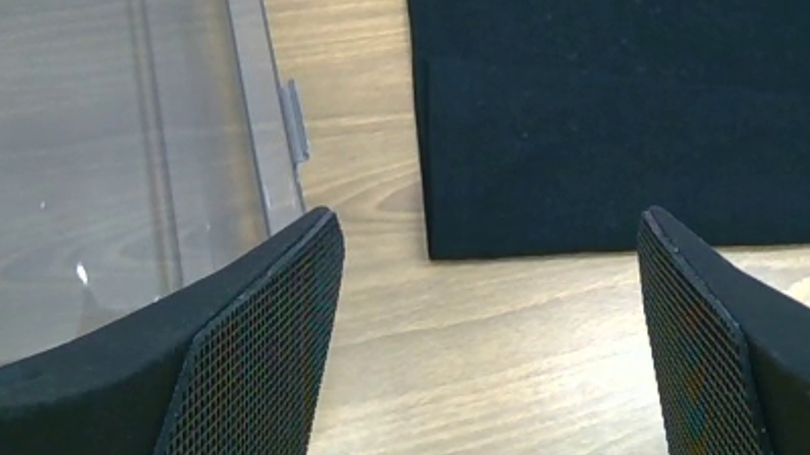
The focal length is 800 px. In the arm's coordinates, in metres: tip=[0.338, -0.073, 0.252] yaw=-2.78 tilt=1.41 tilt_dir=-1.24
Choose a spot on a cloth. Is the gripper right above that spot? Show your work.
Cloth: pixel (778, 49)
Where the gripper would land: (407, 426)
Gap right in the picture ≈ 0.214 m
Gap up in the picture ≈ 0.227 m
Picture right, in the arm's axes = (cos(yaw), sin(yaw)) = (cos(-2.78), sin(-2.78)) = (-0.935, -0.354)
Picture up, in the arm's axes = (-sin(yaw), cos(yaw)) = (0.354, -0.935)
Move = gap right * picture right + gap up * picture up = 0.214 * (-0.935, -0.354) + 0.227 * (0.354, -0.935) = (-0.120, -0.288) m
Target = tip + move = (0.338, -0.073) + (-0.120, -0.288) = (0.218, -0.361) m
Length of the move = sqrt((-0.120)^2 + (-0.288)^2) = 0.312 m
Lined up (within 0.02 m)? 0.312 >= 0.02, so no
